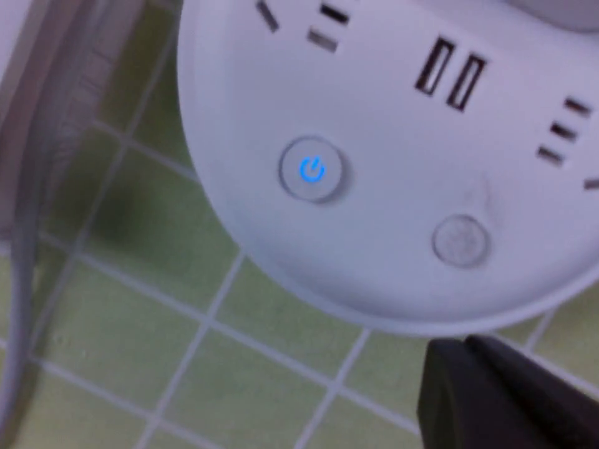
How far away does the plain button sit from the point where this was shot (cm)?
It's 14.9 centimeters away.

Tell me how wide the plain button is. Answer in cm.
It's about 1.5 centimeters across.

